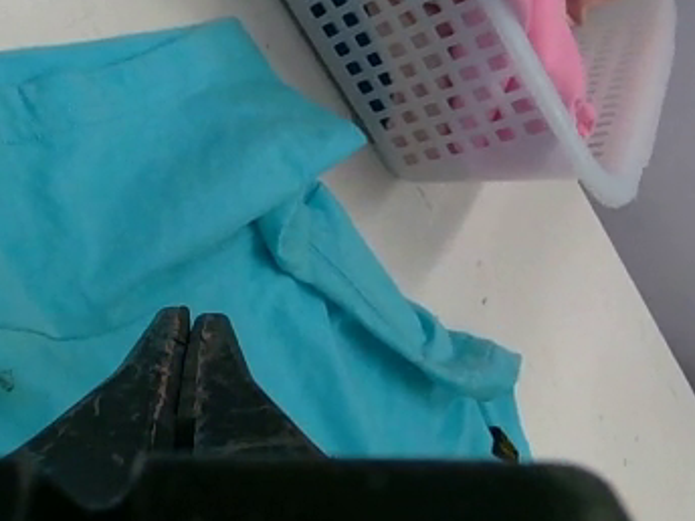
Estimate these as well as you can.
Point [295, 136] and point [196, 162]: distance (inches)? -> 1.6 in
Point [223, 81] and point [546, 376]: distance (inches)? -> 10.9 in
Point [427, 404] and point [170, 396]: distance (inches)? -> 11.5 in
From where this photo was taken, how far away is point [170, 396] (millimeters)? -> 99 mm
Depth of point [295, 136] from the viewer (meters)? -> 0.312 m
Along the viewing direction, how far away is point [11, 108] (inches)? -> 9.6 in
